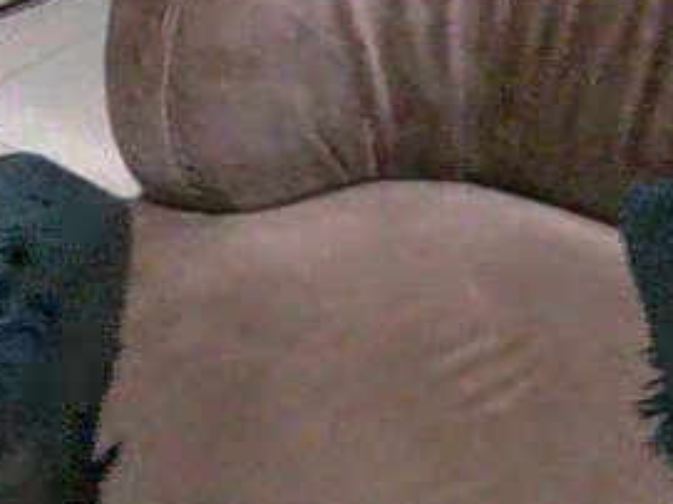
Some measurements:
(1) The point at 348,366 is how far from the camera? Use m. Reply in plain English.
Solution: In this image, the depth of the point at 348,366 is roughly 0.689 metres.
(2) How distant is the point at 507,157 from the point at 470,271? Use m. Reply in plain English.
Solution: The vector from the point at 470,271 to the point at 507,157 has a length of 0.143 metres.
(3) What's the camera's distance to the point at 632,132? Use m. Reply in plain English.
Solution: The estimated depth of the point at 632,132 from the camera is 0.811 metres.
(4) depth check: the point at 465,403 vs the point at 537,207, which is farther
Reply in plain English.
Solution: Looking at the point at 465,403 and the point at 537,207, the one further back is the point at 537,207.
